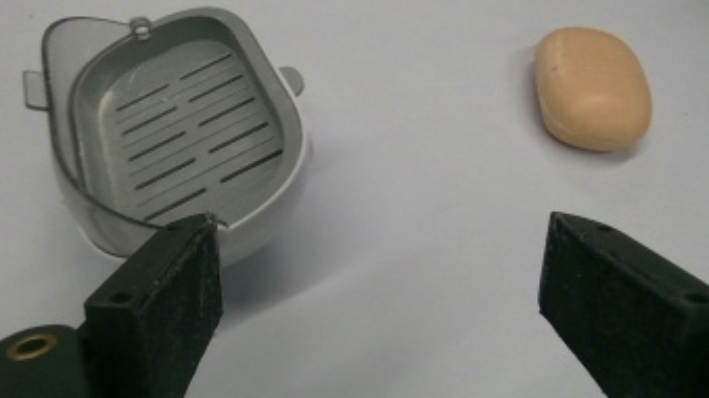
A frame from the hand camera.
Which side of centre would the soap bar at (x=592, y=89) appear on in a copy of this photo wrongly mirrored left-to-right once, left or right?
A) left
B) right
A) left
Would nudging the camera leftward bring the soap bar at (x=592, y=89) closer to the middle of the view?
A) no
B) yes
A) no
